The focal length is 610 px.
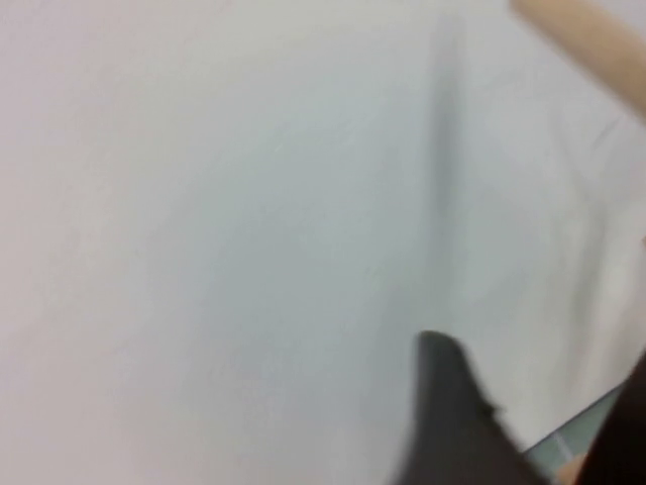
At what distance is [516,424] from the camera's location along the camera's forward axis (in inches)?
17.95

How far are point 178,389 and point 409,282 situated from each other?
177 mm

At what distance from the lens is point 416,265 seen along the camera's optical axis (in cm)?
43.5

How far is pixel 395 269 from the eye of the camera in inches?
17.06

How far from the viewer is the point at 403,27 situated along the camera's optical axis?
0.431 m

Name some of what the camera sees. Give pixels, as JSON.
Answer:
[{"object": "wooden peg", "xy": [590, 35]}]

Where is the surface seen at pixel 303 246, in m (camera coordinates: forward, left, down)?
(0.424, 0.015, -0.002)

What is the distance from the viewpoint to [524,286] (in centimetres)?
43.8

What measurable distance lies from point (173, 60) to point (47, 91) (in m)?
0.083

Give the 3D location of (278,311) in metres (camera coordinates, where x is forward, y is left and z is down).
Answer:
(0.426, 0.033, 0.044)

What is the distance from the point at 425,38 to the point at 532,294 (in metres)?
0.196

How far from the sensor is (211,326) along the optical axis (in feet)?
1.384

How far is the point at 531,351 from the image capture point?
0.453 meters

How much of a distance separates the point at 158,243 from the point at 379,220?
0.498ft

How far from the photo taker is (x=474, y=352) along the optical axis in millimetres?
446
